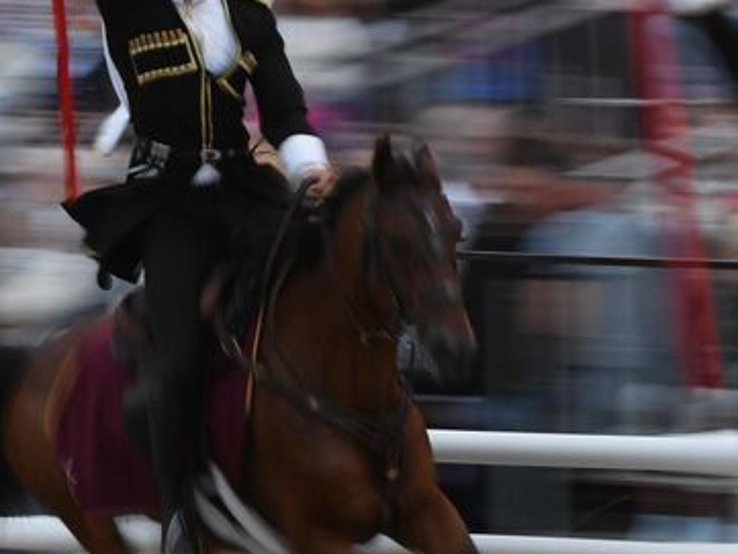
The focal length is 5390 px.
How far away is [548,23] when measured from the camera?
1996cm

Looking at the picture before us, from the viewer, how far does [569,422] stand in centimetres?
1616

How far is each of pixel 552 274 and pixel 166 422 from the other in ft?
7.07

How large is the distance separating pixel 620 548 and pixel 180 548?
139 centimetres

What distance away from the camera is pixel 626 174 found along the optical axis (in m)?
18.0

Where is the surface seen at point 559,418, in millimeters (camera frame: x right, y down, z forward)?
(571, 424, 16194)

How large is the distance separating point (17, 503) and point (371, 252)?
326cm

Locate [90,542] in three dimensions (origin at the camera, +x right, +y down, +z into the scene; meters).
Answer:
(-0.82, 0.79, 15.98)

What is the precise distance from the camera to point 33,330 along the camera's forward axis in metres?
18.6

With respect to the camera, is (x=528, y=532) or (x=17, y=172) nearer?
(x=528, y=532)

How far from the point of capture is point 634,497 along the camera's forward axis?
1605cm

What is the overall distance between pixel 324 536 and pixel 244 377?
58 cm

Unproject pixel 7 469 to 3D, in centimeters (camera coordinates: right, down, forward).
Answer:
(-111, 59, 1654)

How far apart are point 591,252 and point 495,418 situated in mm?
918

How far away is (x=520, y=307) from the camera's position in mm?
16462

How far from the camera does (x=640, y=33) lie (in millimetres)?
17965

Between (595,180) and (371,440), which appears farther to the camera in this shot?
(595,180)

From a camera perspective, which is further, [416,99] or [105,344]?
[416,99]

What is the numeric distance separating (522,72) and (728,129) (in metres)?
0.95

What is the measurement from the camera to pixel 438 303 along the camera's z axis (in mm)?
13235

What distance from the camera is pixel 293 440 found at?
1423 cm
